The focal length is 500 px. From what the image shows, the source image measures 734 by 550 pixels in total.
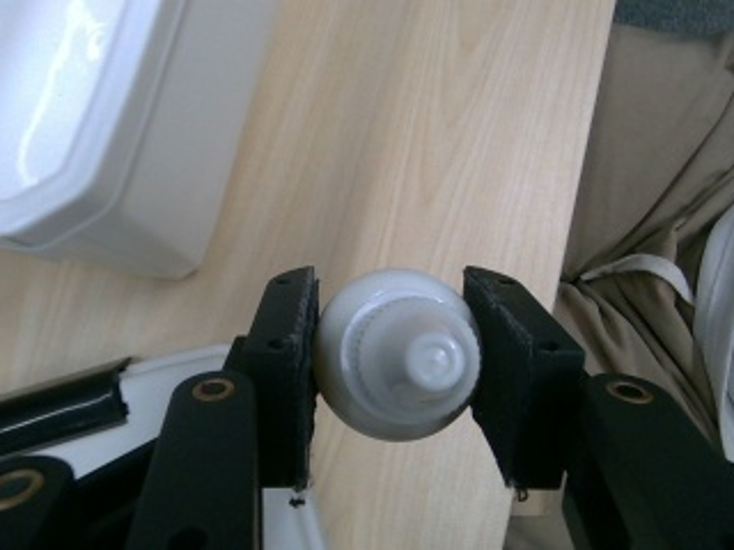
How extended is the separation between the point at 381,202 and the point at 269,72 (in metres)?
0.088

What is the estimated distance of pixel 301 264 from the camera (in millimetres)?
231

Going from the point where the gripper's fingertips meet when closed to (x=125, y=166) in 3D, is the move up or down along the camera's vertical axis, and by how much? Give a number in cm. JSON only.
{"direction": "up", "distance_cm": 3.2}

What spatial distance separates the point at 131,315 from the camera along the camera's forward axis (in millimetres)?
222

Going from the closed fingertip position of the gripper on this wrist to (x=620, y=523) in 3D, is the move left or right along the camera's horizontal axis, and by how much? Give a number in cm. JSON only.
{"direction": "right", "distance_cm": 2.5}

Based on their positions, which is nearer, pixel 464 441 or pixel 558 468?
pixel 558 468

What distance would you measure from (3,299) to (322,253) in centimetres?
14.8

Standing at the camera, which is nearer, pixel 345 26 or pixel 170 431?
pixel 170 431

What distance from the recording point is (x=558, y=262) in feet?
0.784

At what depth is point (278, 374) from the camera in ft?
0.245

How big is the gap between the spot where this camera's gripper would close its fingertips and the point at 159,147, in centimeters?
8.9

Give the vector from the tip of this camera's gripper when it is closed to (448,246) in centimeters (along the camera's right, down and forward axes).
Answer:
(3.3, -2.1, 12.3)

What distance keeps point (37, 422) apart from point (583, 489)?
19.6cm

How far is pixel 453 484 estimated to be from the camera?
21.9cm

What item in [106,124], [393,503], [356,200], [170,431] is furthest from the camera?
[356,200]

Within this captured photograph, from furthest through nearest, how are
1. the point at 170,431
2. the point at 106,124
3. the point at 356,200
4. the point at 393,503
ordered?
1. the point at 356,200
2. the point at 393,503
3. the point at 106,124
4. the point at 170,431

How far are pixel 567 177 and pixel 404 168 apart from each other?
0.080m

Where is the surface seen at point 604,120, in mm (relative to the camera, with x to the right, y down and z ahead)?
(163, -106, 347)

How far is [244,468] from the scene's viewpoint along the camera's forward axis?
55mm

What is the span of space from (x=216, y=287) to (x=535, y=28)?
0.208 m

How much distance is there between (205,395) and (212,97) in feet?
0.484

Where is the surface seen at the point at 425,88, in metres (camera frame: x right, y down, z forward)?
(0.029, -0.094, 0.251)

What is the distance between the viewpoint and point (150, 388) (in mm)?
192

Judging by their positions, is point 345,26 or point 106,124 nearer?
point 106,124

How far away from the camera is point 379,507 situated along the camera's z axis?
0.706 ft

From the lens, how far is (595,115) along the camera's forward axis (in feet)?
1.137

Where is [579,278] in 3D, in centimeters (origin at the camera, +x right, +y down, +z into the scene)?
(16.5, 0.3, 39.4)
